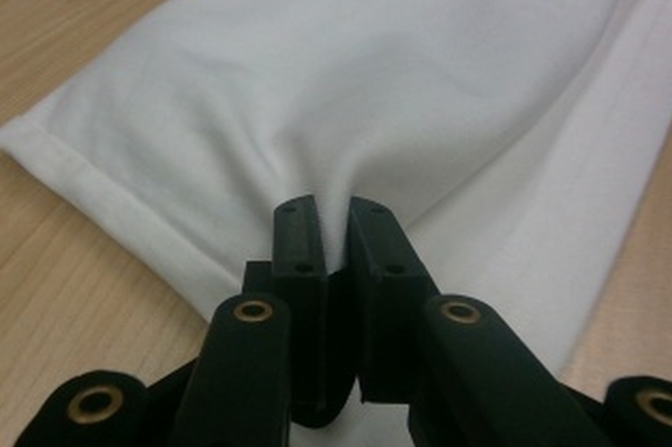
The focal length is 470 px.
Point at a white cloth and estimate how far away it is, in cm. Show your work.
Pixel: (444, 78)
Endpoints: (85, 70), (654, 157)
Size in the image = √((654 − 85)² + (157 − 70)²) = 576 px
True size ≈ 21.7 cm
Depth = focal length × true size / size in the image = 470 × 21.7 / 576 = 17.7 cm
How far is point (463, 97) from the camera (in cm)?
16.8
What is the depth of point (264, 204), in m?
0.132
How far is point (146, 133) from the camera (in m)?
0.168
